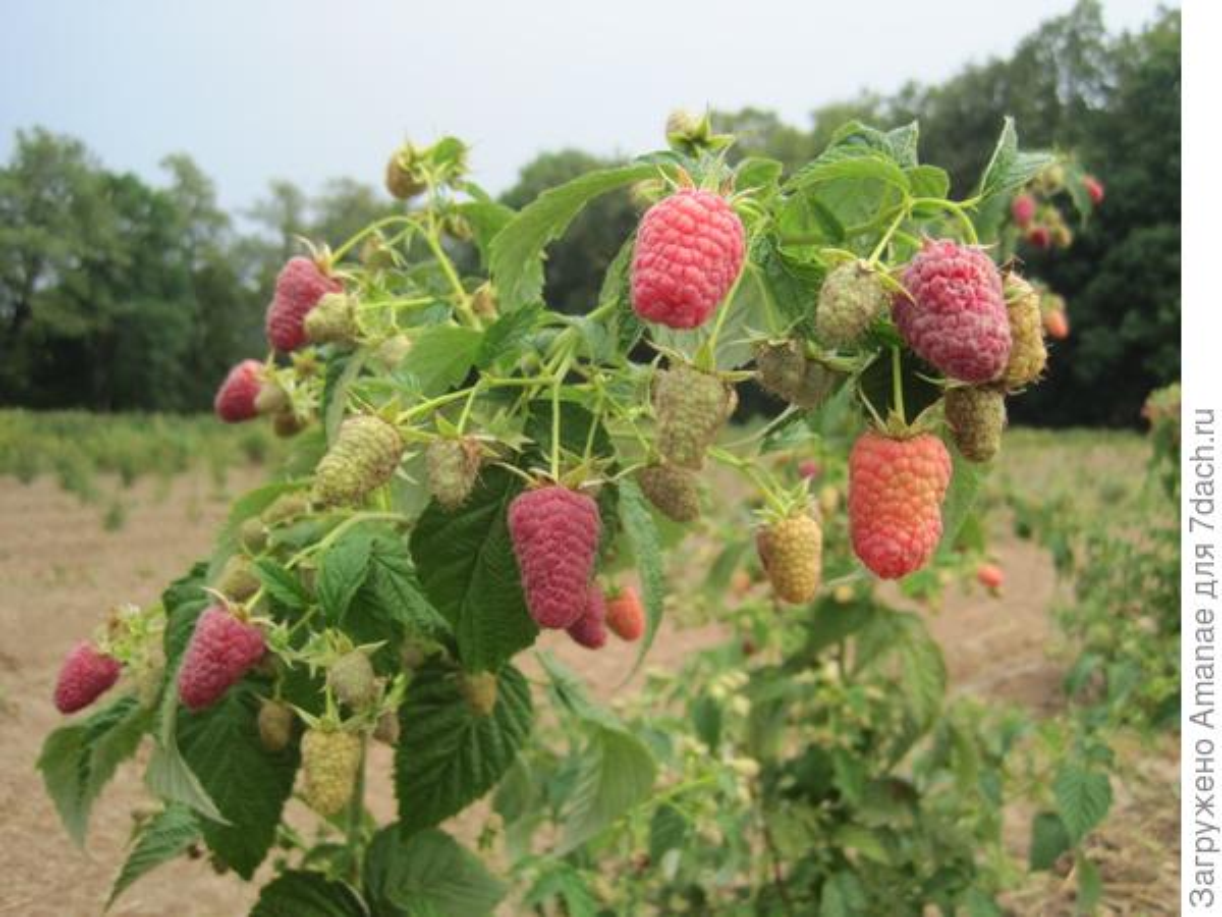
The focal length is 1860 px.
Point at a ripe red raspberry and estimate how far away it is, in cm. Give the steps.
Location: (897, 500)
Opposite edges: (889, 577), (903, 441)
Span in the image = sqrt((903 - 889)^2 + (577 - 441)^2) = 137 px
Actual span ≈ 3.1 cm
Depth = focal length * actual span / span in the image = 1860 * 3.1 / 137 = 42.1 cm
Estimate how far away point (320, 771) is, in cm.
48.0
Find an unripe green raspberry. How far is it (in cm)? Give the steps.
Location: (1023, 335)
Opposite edges: (1021, 278), (1025, 384)
Span in the image = sqrt((1025 - 1021)^2 + (384 - 278)^2) = 106 px
Actual span ≈ 2.3 cm
Depth = focal length * actual span / span in the image = 1860 * 2.3 / 106 = 40.4 cm
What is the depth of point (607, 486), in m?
0.47
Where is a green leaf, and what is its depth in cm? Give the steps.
Location: (475, 573)
Opposite edges: (481, 475), (489, 669)
Span in the image = sqrt((489 - 481)^2 + (669 - 475)^2) = 194 px
Actual span ≈ 5.0 cm
Depth = focal length * actual span / span in the image = 1860 * 5.0 / 194 = 47.9 cm
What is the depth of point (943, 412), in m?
0.42
